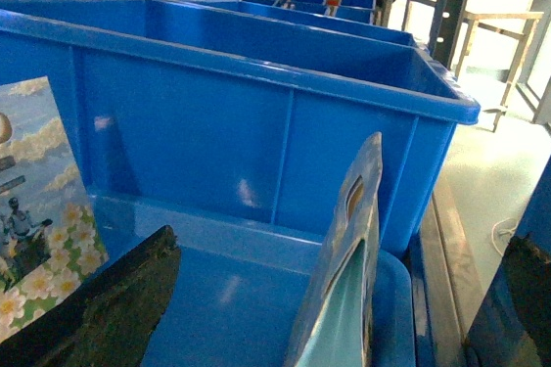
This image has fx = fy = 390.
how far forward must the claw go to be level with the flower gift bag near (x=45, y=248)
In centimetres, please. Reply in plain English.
The flower gift bag near (x=45, y=248) lies ahead of the gripper tips, along the gripper axis, by 12.5 cm.
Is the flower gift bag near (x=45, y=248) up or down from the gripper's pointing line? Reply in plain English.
In gripper coordinates, the vertical direction toward the flower gift bag near (x=45, y=248) is down.
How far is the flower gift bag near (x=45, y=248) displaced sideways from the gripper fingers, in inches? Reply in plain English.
Centering the tool tip on the flower gift bag near (x=45, y=248) calls for a sideways translation of 7.7 in to the left.
